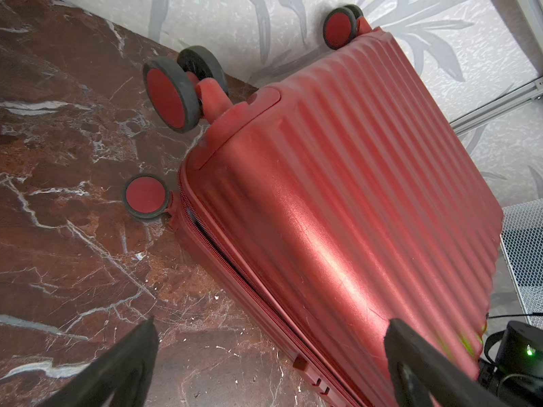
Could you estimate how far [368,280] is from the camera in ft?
0.600

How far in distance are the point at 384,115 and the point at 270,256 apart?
0.199 metres

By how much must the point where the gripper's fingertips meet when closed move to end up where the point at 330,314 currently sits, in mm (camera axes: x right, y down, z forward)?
(49, 36, 93)

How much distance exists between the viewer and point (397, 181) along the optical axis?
0.778ft

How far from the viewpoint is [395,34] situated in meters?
0.452

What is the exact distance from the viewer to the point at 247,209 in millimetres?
176

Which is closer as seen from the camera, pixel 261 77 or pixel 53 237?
pixel 53 237

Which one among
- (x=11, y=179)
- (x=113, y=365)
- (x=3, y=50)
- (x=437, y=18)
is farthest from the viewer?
(x=437, y=18)

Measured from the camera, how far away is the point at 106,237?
298 mm

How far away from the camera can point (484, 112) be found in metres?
0.641

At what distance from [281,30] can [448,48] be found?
0.361m

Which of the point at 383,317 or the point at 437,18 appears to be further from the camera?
the point at 437,18

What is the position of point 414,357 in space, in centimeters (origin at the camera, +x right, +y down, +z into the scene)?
(4.7, 4.7, 7.5)

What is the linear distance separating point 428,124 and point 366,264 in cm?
24.8

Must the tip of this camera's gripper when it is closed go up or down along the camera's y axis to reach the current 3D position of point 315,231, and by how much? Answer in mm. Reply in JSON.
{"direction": "up", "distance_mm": 30}

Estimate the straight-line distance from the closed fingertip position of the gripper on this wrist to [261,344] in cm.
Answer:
31.8

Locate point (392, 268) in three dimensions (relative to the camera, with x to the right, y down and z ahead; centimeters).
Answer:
(10.4, 5.2, 19.8)

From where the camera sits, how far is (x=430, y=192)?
0.268 meters

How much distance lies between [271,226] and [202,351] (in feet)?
0.824

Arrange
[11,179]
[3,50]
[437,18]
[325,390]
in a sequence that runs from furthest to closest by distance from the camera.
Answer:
[437,18] → [3,50] → [11,179] → [325,390]

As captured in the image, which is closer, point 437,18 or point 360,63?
point 360,63

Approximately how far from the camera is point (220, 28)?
0.420 m

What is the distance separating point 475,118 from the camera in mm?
658

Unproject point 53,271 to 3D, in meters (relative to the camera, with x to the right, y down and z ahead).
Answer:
(-0.253, 0.073, 0.263)

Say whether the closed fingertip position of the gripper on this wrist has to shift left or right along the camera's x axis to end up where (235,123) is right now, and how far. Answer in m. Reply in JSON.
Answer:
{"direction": "left", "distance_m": 0.027}

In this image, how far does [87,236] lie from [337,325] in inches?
12.16
